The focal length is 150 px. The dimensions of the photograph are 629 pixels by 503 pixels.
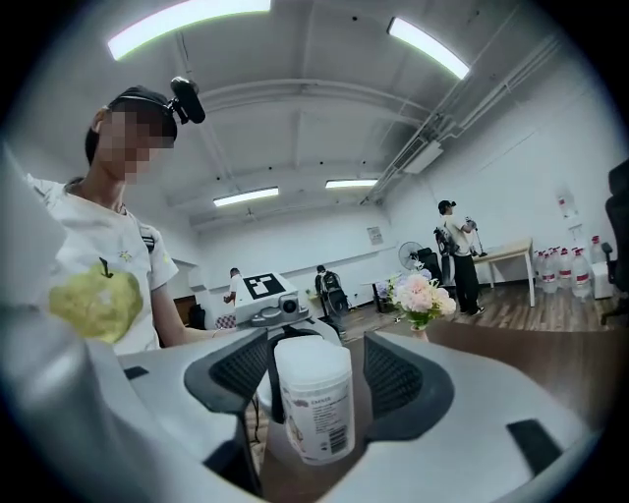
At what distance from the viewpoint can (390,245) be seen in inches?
163.71

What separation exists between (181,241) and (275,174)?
2632 millimetres

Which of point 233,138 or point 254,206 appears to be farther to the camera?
point 254,206

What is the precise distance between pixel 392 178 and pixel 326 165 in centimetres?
182.7

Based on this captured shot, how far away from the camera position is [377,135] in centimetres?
221.2

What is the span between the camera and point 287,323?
191mm

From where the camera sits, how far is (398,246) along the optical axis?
161.90 inches

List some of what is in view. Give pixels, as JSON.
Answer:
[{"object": "container", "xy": [317, 402]}]

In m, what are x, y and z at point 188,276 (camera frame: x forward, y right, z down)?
(3.156, -3.271, 0.491)

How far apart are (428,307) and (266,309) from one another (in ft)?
1.128

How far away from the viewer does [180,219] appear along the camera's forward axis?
2.773m

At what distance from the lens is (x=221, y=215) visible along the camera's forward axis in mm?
3334

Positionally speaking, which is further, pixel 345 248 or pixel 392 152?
pixel 345 248

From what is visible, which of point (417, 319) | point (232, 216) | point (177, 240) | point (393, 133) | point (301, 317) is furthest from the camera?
point (232, 216)

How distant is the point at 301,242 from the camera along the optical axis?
3.830 metres

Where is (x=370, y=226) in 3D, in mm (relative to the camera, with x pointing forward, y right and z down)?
(4167, 1624, -913)

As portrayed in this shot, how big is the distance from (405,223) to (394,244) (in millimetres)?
750

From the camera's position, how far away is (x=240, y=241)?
3.630m
